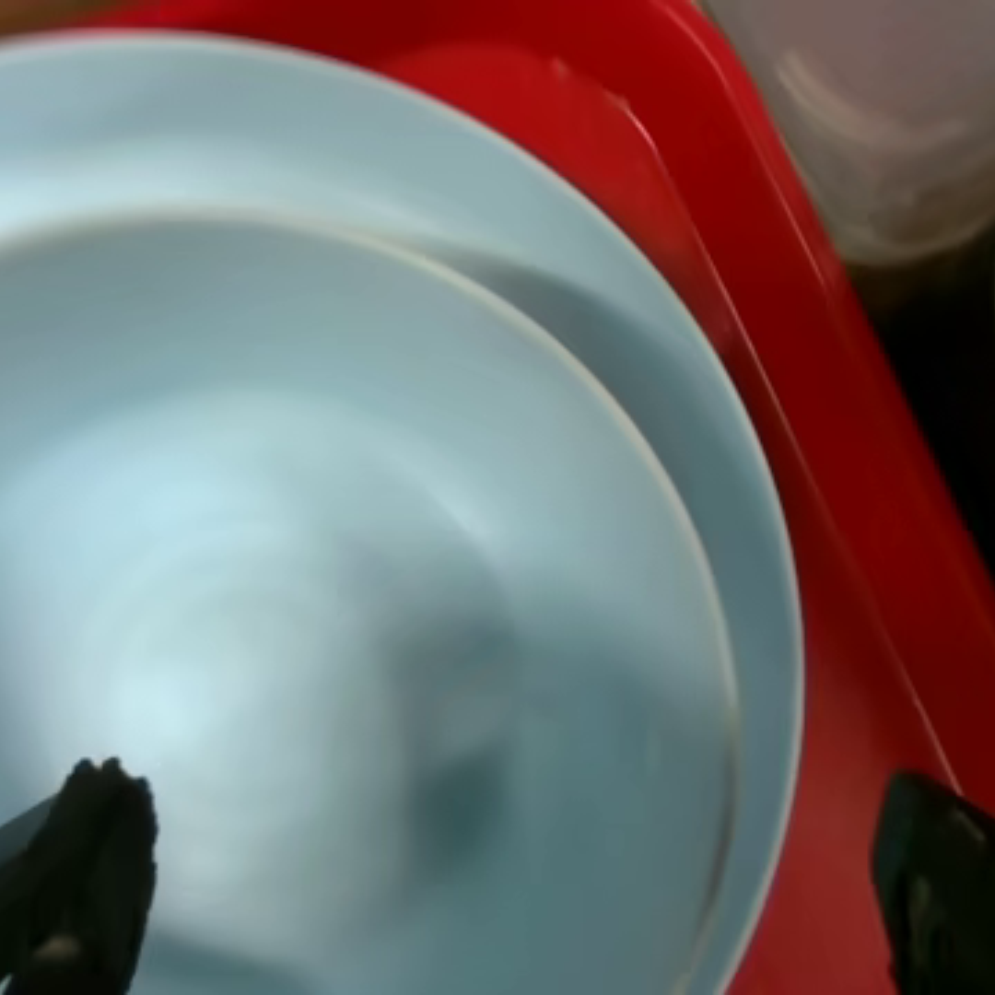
Operator: Would the hand remain short of the red tray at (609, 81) following a 8.8cm forward move along its axis?
a. No b. Yes
Robot: b
Operator: How much should the claw move across and up or down to aim at the red tray?
a. right by 1.8cm, up by 6.9cm b. right by 1.8cm, down by 6.9cm
Robot: a
